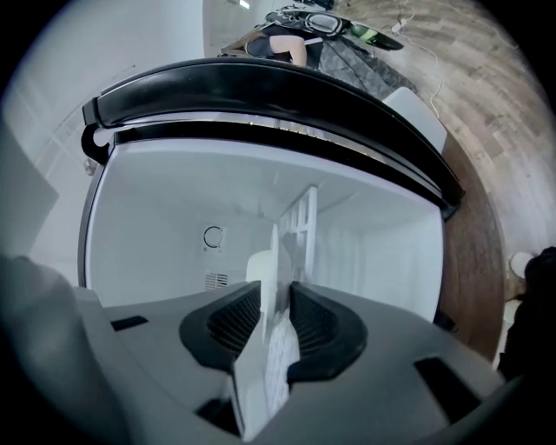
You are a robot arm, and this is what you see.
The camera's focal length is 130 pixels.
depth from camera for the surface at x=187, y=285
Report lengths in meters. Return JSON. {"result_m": 0.225}
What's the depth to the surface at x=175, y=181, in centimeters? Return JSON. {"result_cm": 12.7}
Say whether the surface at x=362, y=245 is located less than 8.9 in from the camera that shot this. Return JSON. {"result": false}
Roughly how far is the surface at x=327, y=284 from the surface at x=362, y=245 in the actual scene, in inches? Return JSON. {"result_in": 5.1}
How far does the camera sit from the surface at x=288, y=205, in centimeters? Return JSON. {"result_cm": 18.1}
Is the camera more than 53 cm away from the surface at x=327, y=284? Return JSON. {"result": false}
